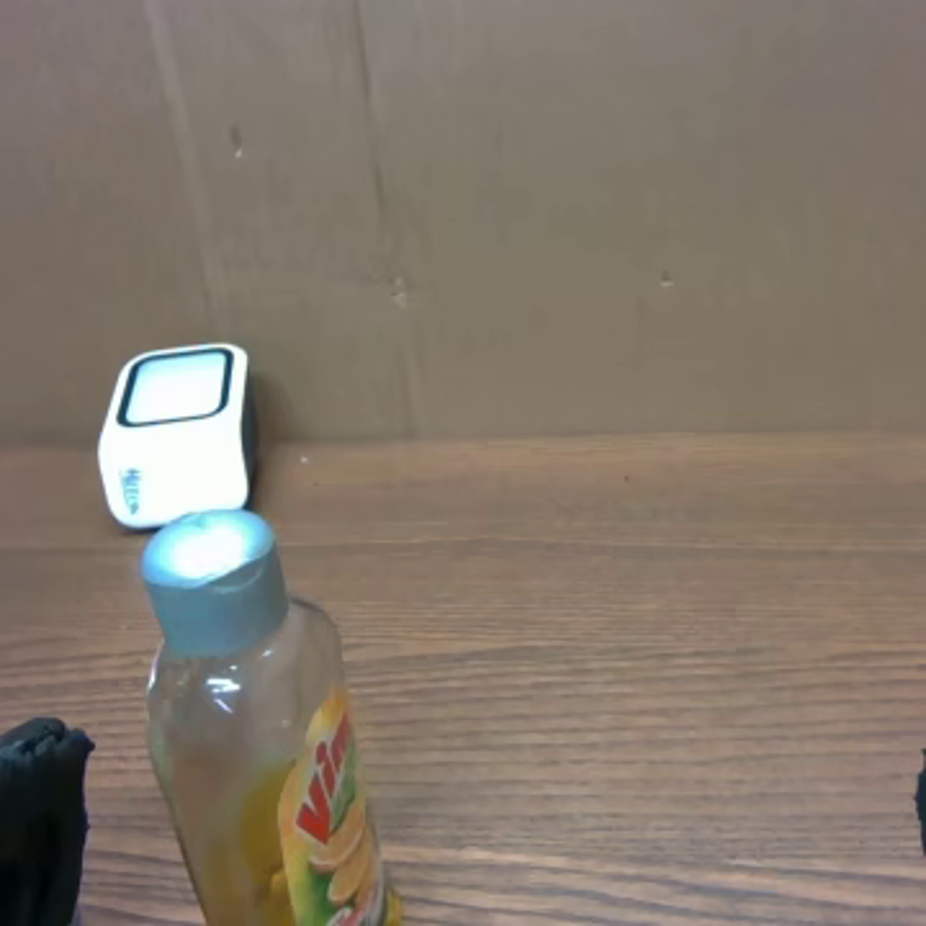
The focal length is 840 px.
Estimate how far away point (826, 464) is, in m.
0.570
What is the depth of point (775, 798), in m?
0.317
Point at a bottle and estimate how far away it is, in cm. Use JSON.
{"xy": [253, 742], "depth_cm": 20.2}
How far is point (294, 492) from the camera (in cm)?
58.9
